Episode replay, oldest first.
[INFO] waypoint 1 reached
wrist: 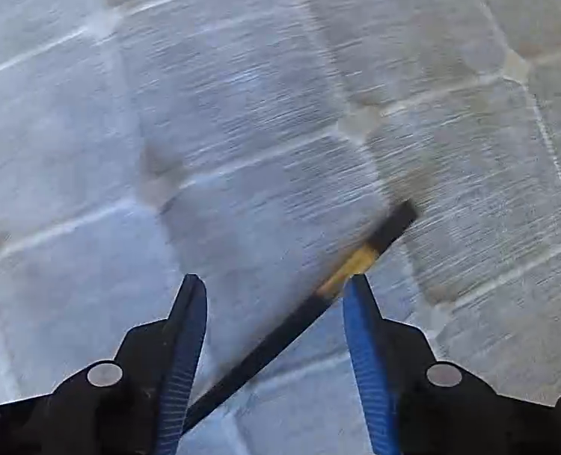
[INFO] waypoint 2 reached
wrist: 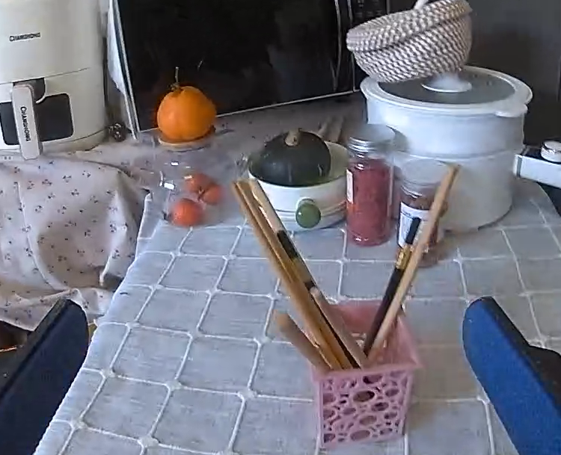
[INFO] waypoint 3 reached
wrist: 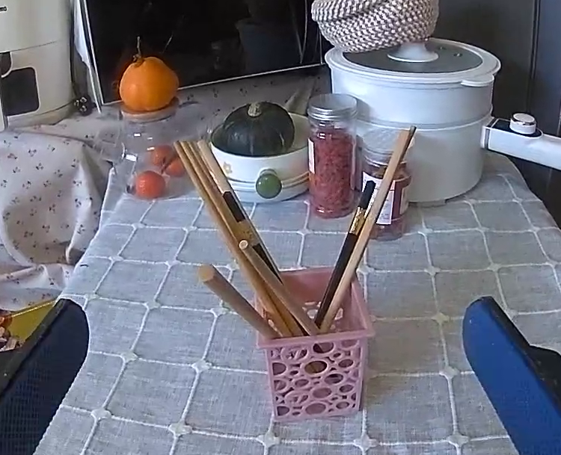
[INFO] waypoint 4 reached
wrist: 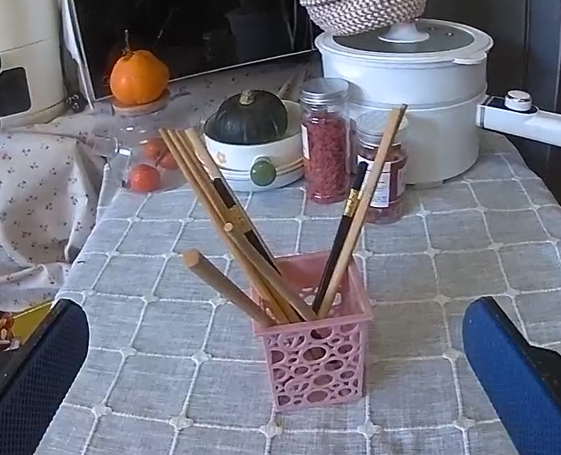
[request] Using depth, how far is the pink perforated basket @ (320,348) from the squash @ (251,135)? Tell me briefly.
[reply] My estimate is 352 millimetres.
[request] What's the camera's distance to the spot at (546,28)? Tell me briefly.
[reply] About 555 millimetres from the camera.
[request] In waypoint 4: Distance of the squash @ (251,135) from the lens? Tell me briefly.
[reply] It's about 588 millimetres away.
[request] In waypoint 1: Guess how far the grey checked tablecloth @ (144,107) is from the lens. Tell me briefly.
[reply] 148 millimetres from the camera.
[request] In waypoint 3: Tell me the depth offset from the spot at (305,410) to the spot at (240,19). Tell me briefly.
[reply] That's about 329 millimetres.
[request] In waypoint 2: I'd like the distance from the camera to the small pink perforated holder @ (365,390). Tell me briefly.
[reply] Somewhere near 316 millimetres.
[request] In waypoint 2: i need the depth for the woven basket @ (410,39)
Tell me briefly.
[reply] Close to 517 millimetres.
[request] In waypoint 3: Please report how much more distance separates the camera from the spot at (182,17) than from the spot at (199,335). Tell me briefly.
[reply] by 202 millimetres
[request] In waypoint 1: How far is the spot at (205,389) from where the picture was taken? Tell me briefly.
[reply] It's about 140 millimetres away.
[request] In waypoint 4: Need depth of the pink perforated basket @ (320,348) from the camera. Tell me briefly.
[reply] Approximately 308 millimetres.
